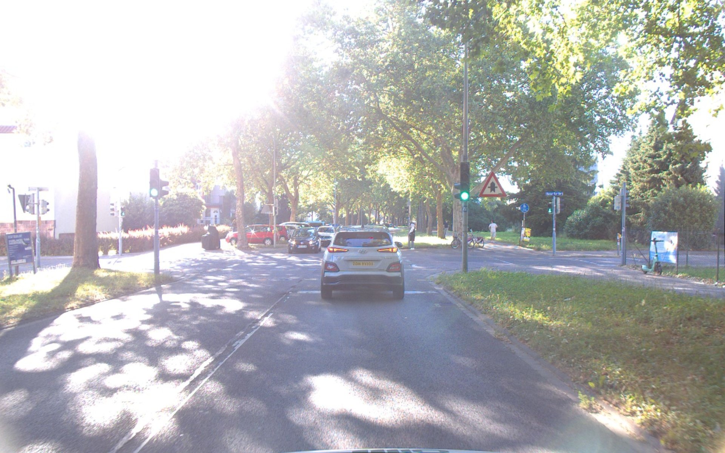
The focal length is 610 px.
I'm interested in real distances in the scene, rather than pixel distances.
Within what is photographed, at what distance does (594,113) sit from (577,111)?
1.59m

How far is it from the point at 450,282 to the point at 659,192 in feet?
97.6

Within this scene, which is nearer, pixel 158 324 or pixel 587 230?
pixel 158 324

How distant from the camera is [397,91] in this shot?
111 ft

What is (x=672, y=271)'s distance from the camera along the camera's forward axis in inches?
826

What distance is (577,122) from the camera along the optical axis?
36.9m

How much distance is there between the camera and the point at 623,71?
12.9 metres

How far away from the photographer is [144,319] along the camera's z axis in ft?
34.1

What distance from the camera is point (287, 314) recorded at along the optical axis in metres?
10.8

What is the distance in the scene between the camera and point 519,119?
1318 inches

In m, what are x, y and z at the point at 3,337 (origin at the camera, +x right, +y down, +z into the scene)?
(-5.14, 1.54, 8.58)

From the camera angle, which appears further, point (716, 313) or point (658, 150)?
point (658, 150)

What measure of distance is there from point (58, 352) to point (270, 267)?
16.0 metres

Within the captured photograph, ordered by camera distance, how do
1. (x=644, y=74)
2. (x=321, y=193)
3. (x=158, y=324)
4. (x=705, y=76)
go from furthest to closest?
(x=321, y=193) → (x=705, y=76) → (x=644, y=74) → (x=158, y=324)

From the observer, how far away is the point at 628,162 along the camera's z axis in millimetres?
50001

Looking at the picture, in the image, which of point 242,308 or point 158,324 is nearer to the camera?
point 158,324

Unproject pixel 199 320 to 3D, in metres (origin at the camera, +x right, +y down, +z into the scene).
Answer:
(-2.81, 1.54, 10.12)

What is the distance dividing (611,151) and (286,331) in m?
33.6

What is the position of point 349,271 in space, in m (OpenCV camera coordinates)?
(-0.38, 0.95, 12.42)

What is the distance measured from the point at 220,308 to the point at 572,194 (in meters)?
65.9

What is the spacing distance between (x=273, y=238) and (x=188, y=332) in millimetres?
36501

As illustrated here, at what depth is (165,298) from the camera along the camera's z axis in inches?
528

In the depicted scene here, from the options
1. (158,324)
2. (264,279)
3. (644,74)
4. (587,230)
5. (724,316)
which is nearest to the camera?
(724,316)
